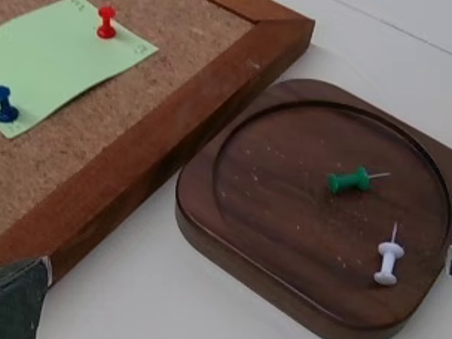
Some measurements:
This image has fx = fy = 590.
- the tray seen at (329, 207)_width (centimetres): 8.8
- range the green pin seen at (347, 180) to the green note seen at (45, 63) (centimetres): 12.4
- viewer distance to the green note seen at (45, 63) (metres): 0.230
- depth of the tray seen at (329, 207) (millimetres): 200
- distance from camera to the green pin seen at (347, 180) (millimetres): 202
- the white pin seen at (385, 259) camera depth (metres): 0.184
